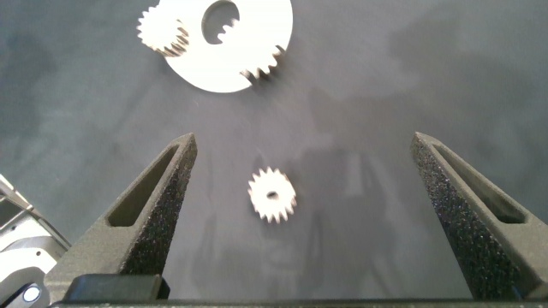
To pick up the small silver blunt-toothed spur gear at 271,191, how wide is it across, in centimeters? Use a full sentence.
A grasp on the small silver blunt-toothed spur gear at 271,191 requires a jaw opening of about 4.0 cm.

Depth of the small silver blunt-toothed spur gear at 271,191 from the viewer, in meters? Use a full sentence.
From the lens, the small silver blunt-toothed spur gear at 271,191 is about 0.252 m away.

